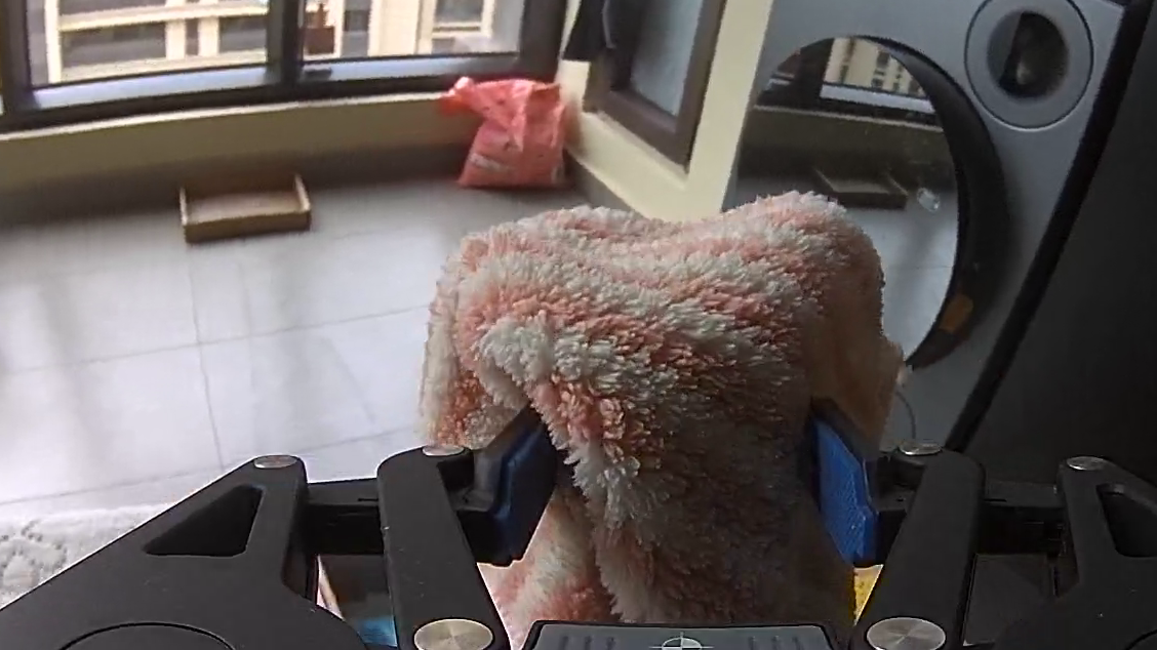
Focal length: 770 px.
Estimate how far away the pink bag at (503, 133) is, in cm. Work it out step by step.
True size ≈ 26.5 cm
Edge pixels: (503, 79), (503, 189)
Size in the image = 189 - 79 = 110 px
Depth = focal length · true size / size in the image = 770 · 26.5 / 110 = 185.5 cm
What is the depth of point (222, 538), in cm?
7.5
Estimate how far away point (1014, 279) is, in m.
0.926
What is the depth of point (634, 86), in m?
1.731
